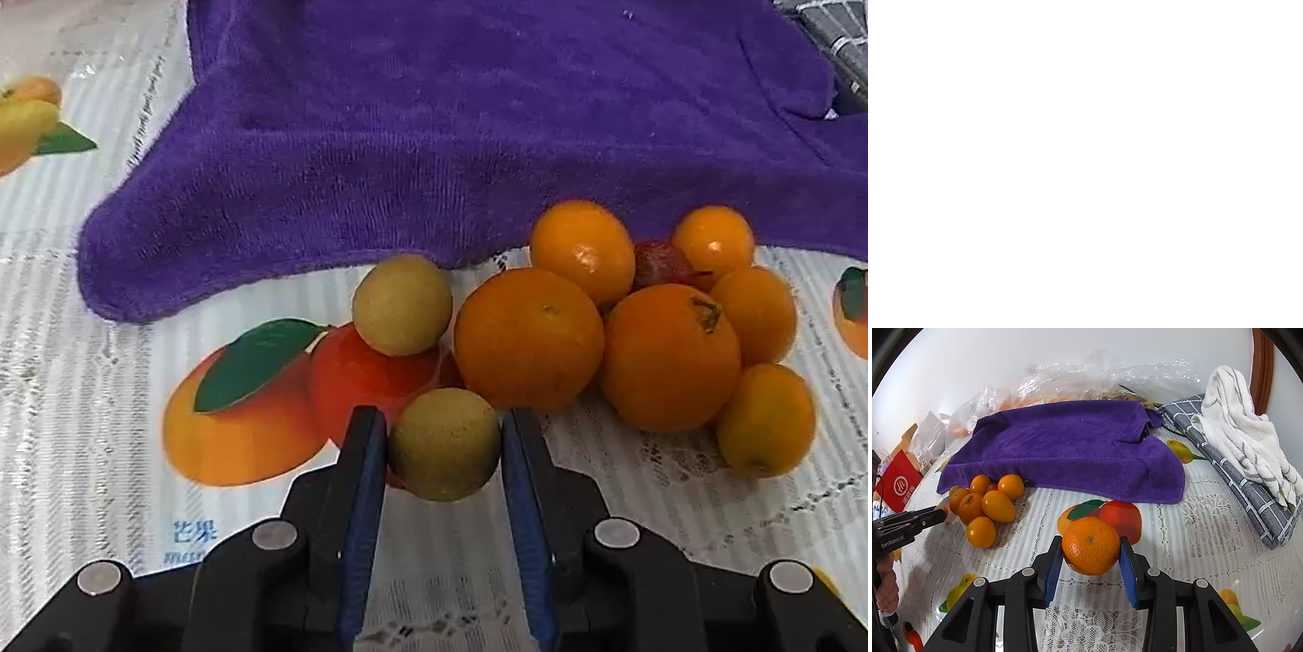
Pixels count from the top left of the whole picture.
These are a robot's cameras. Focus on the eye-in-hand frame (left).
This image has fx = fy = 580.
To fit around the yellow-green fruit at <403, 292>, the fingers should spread 27 mm.
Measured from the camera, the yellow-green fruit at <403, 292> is 151 mm away.
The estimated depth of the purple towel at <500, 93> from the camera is 238 mm.
